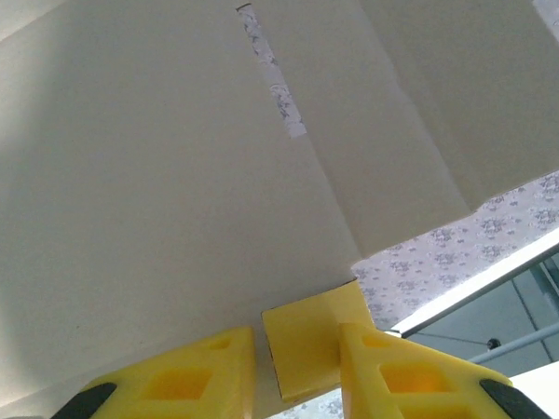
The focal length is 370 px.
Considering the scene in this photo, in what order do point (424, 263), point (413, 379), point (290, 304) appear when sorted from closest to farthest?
point (413, 379) < point (290, 304) < point (424, 263)

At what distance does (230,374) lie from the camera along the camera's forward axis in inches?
2.63

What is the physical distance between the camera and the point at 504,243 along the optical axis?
0.68m

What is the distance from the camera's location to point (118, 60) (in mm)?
128

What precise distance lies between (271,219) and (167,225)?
0.03 meters

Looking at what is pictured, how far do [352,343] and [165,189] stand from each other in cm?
6.8

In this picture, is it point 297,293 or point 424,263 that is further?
point 424,263

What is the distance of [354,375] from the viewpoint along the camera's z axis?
0.214ft

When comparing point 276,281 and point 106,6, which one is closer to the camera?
point 276,281

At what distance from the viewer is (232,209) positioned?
10.4cm

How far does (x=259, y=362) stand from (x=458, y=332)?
105.77 inches

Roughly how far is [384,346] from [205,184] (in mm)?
64

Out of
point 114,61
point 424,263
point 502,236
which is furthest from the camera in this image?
point 424,263

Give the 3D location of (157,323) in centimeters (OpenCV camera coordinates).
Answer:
(-3.4, 3.2, 10.3)

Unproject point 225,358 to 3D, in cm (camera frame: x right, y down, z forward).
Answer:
(-1.0, 2.9, 7.2)

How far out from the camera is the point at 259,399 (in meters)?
0.09

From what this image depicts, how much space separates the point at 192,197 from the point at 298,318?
0.05 m

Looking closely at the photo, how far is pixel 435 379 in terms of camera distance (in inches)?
2.58

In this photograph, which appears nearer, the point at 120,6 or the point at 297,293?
the point at 297,293

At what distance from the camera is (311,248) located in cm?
9.9

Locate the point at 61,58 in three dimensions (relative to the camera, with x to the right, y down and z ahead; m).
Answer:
(-0.079, -0.055, 0.133)

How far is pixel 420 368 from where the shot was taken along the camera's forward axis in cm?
6.9

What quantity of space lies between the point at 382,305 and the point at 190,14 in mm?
852
